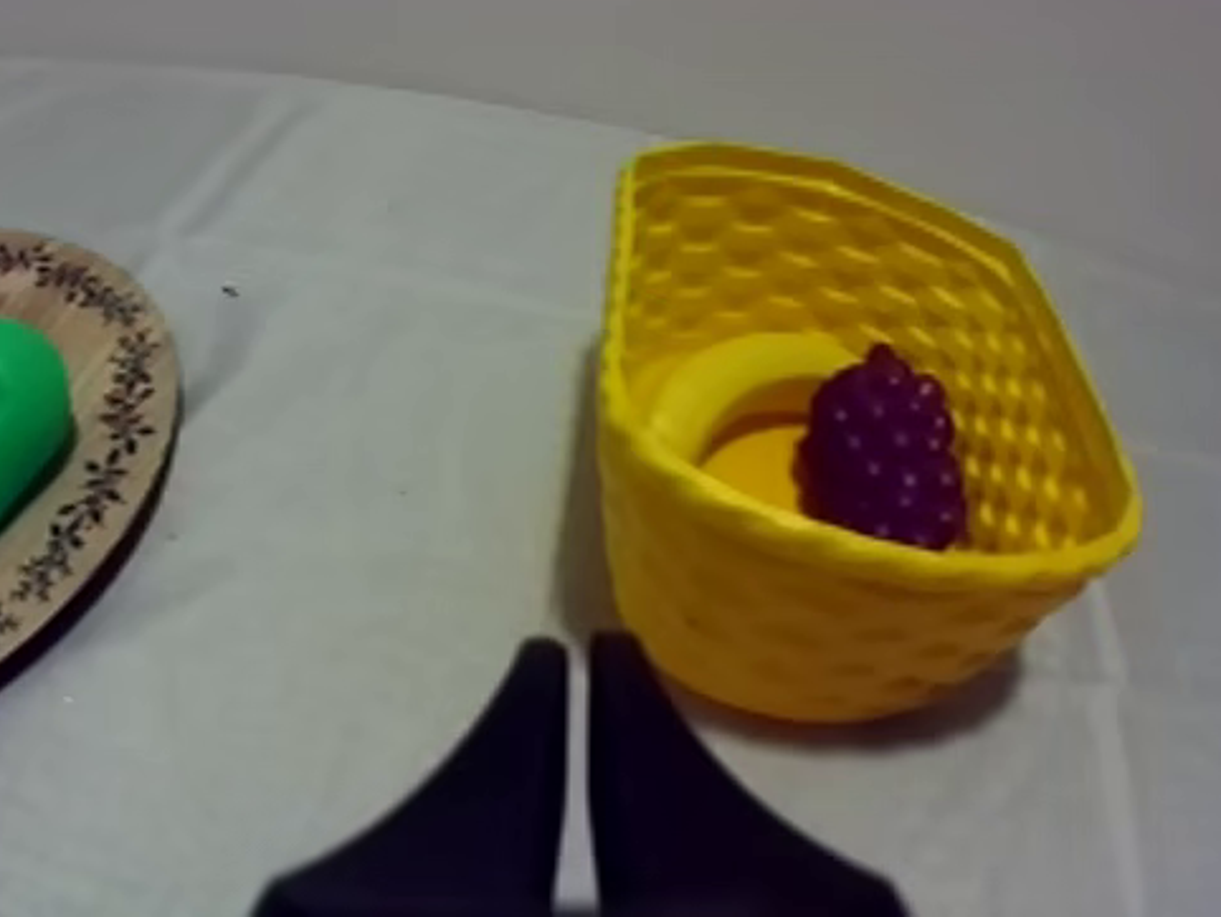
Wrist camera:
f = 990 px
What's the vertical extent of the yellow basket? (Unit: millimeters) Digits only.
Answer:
103
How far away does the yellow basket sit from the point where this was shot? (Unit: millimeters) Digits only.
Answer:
265
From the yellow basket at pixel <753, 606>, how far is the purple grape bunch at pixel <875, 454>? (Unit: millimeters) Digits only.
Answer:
123
